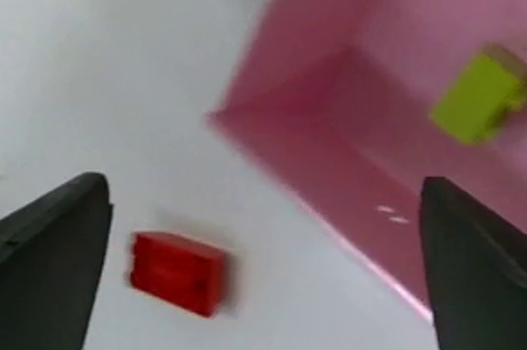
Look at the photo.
Is the red lego at pixel column 179, row 270 under 0.5 inches across? Answer yes or no.
Answer: No
Considering only horizontal position, should the red lego at pixel column 179, row 270 be moved right or left to be centred in the frame?
Answer: Right
